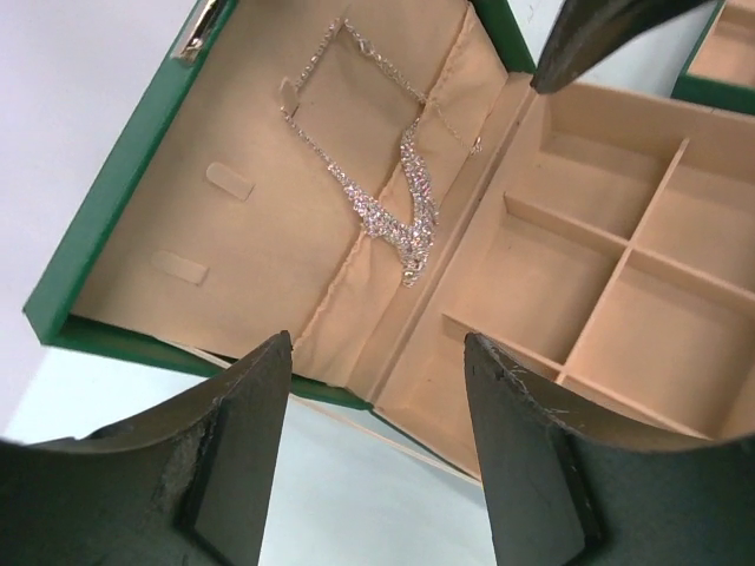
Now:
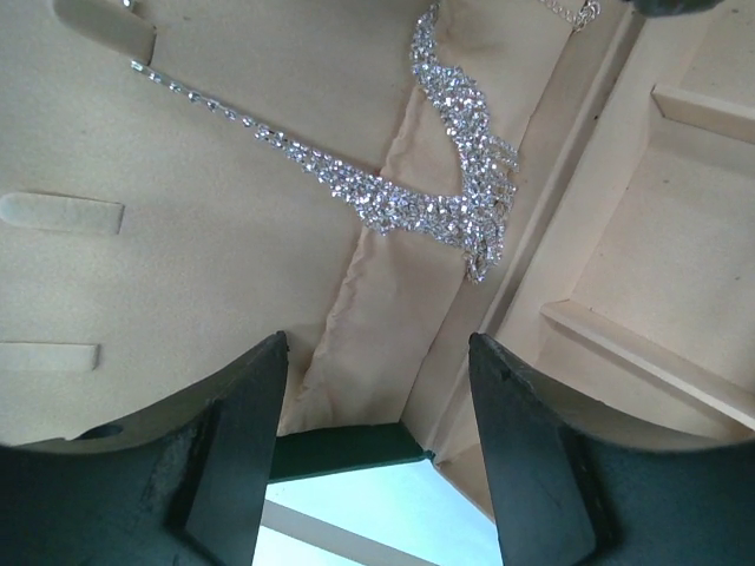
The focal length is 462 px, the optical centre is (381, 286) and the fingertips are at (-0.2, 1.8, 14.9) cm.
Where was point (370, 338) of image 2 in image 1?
[349, 307]
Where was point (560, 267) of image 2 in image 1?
[455, 286]
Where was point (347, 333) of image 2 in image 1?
[337, 299]
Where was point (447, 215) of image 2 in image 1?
[406, 235]
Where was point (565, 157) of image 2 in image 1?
[463, 220]
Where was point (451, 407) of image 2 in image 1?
[389, 366]
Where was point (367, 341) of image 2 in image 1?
[346, 308]
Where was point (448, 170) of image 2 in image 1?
[407, 211]
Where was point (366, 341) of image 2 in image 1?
[346, 308]
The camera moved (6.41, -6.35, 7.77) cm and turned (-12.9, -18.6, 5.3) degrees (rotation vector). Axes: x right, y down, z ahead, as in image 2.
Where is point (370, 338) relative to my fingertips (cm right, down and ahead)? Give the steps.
Match in image 1: (349, 307)
Lens distortion: small
With the camera's turn undone = (349, 307) rotated by (12.9, 18.6, -5.3) degrees = (500, 196)
Shift in y = 196 - 338 = -142 px
Pixels from centre = 196 - 286 = -90 px
Depth = (focal length * move down - pixels from centre * move ahead) / shift = (462 * (-6.35) - (-90) * 7.77) / (-142) = (-2933.7 - (-699.3)) / (-142) = -2234.4 / (-142) = 15.7 cm
Right of the camera = (x - centre x) * depth / focal length = (370 - 381) * 15.7 / 462 = -0.4 cm
Down from the camera = (y - centre y) * depth / focal length = (338 - 286) * 15.7 / 462 = 1.8 cm
From the fingertips = (right, down, depth) - fingertips = (-0.4, 1.8, 15.7) - (-0.2, 1.8, 14.9) = (-0.2, 0.0, 0.8) cm
Would the fingertips close on that exact spot? yes
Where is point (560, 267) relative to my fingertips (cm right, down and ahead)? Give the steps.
Match in image 1: (455, 286)
Lens distortion: small
With the camera's turn undone = (455, 286) rotated by (12.9, 18.6, -5.3) degrees = (623, 157)
Shift in y = 157 - 267 = -110 px
Pixels from centre = 157 - 286 = -129 px
Depth = (focal length * move down - pixels from centre * move ahead) / shift = (462 * (-6.35) - (-129) * 7.77) / (-110) = (-2933.7 - (-1002.33)) / (-110) = -1931.37 / (-110) = 17.6 cm
Right of the camera = (x - centre x) * depth / focal length = (560 - 381) * 17.6 / 462 = 6.8 cm
Down from the camera = (y - centre y) * depth / focal length = (267 - 286) * 17.6 / 462 = -0.7 cm
From the fingertips = (right, down, depth) - fingertips = (6.8, -0.7, 17.6) - (-0.2, 1.8, 14.9) = (7.0, -2.5, 2.7) cm
Would the fingertips close on that exact spot? no
